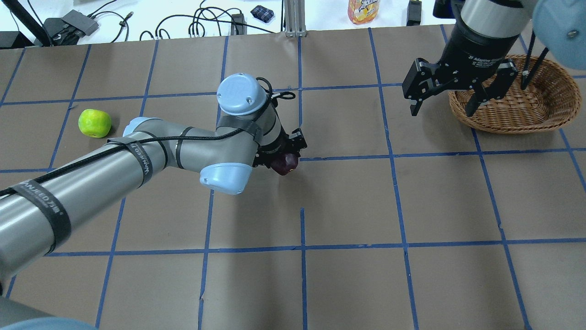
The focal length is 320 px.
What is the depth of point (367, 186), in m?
0.840
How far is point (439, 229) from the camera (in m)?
0.786
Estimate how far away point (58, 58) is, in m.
1.098
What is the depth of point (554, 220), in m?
0.782
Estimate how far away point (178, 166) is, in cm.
54.5
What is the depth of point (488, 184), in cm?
82.9
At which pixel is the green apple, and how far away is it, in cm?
(96, 123), 90.0 cm
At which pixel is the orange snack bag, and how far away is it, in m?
(359, 11), 1.148 m
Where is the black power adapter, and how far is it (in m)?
(239, 25), 1.177 m
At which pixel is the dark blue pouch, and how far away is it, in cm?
(263, 14), 120.6 cm
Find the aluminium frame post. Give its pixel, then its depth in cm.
(294, 10), 97.3 cm
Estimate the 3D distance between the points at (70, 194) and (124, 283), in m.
0.510
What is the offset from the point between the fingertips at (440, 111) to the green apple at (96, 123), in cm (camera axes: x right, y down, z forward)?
-80.4, -2.4, 35.6
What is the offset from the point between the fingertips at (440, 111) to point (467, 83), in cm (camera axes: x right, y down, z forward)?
0.6, -2.8, -7.5
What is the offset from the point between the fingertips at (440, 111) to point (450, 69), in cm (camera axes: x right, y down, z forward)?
-2.9, -4.2, -9.5
